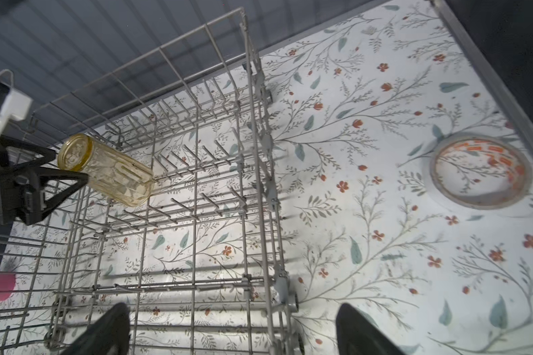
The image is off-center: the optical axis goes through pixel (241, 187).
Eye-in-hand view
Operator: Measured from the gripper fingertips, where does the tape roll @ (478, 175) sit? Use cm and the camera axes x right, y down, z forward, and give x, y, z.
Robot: [31.2, -6.3, 19.0]
